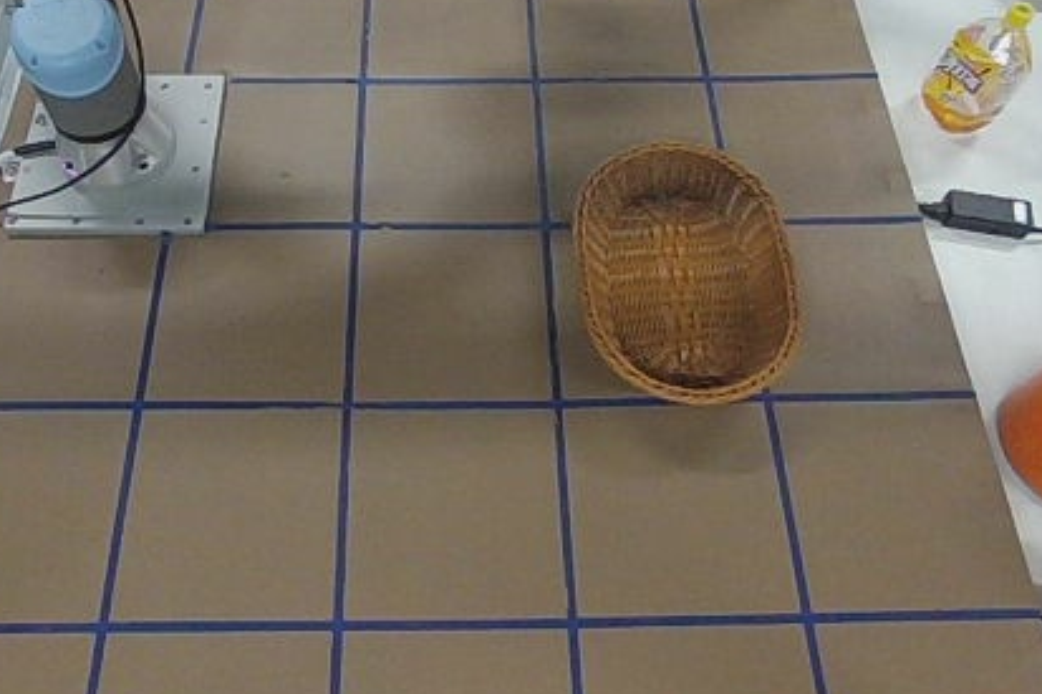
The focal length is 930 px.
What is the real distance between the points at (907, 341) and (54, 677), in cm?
99.6
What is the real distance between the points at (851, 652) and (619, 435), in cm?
30.9
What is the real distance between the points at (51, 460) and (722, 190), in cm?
85.3
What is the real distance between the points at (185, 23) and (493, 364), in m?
0.691
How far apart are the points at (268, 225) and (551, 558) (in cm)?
53.3
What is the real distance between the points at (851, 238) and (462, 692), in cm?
71.3
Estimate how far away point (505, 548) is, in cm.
98.0
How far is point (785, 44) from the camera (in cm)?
132.5
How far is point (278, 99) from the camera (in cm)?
128.3
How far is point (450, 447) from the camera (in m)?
1.036
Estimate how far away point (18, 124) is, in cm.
125.6
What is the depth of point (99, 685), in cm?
91.9
